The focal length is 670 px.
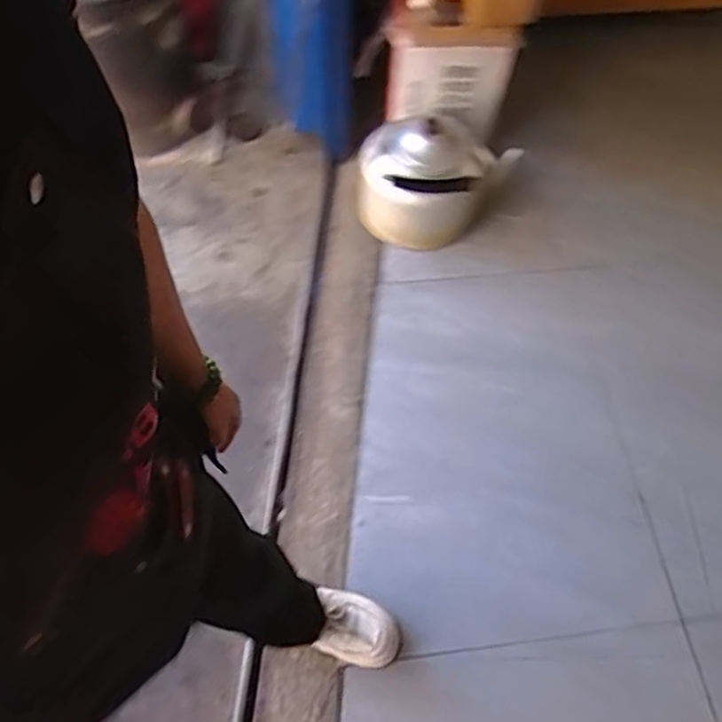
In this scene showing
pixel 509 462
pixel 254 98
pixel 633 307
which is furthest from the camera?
pixel 254 98

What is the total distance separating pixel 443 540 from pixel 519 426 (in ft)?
0.970

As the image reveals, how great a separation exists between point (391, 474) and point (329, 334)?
0.353m

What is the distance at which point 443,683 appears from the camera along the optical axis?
1.153 meters

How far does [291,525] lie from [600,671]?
2.016 feet

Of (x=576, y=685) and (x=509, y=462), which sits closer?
(x=576, y=685)

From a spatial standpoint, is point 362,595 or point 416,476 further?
point 416,476

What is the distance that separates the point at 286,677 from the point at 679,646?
705 millimetres

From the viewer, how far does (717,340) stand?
1469mm

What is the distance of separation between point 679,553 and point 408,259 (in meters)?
0.828

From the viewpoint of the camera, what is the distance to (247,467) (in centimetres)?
134.7

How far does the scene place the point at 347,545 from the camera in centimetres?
126.3

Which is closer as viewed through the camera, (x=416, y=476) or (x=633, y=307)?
(x=416, y=476)

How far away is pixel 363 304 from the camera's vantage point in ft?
4.952

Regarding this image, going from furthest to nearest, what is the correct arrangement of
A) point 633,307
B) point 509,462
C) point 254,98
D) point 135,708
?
point 254,98 → point 633,307 → point 509,462 → point 135,708

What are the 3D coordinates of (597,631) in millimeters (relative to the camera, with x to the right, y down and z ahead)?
(426, 487, 1201)

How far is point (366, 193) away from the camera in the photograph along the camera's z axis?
63.14 inches

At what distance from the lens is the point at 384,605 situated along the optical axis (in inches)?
47.57

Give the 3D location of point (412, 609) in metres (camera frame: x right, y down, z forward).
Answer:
(0.092, 0.451, 1.207)

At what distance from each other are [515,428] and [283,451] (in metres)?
0.489

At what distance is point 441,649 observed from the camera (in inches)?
46.31

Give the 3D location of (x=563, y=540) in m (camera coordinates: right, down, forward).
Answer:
(0.390, 0.345, 1.281)

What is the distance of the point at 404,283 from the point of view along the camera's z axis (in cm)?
151.1
